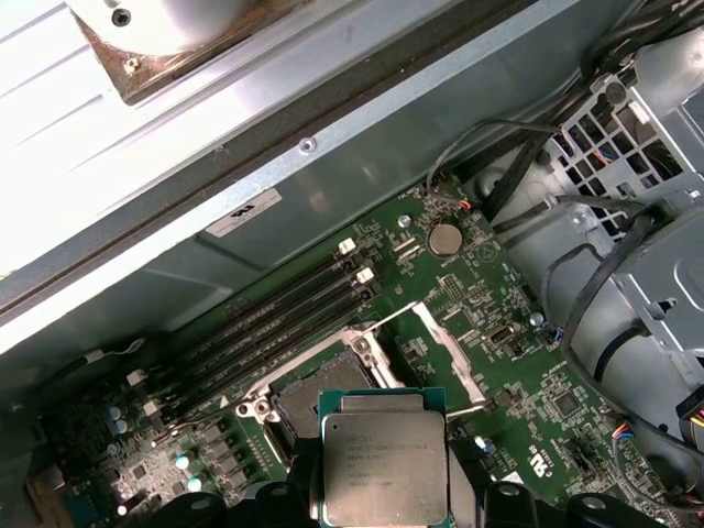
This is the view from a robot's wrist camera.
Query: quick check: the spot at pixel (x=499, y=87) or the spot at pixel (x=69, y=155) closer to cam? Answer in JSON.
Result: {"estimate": "spot at pixel (x=499, y=87)"}
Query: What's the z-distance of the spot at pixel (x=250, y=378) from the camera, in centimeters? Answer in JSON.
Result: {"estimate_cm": 26.8}
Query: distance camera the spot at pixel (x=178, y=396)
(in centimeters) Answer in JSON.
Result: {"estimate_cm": 26.8}
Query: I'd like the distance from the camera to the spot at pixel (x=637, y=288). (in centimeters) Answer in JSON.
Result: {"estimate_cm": 18.7}
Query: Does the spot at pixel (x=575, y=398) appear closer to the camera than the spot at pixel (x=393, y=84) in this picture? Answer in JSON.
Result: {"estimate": false}
